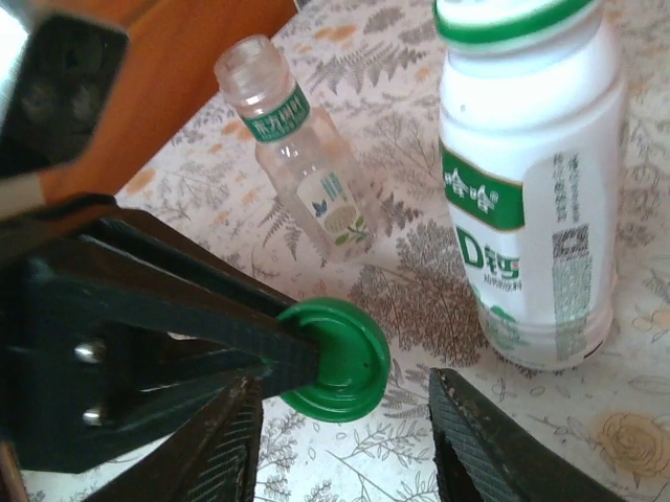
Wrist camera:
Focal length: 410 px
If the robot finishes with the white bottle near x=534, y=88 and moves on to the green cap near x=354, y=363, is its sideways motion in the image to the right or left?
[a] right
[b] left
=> [b]
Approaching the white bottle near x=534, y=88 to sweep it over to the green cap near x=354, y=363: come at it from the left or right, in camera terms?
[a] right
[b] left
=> [a]
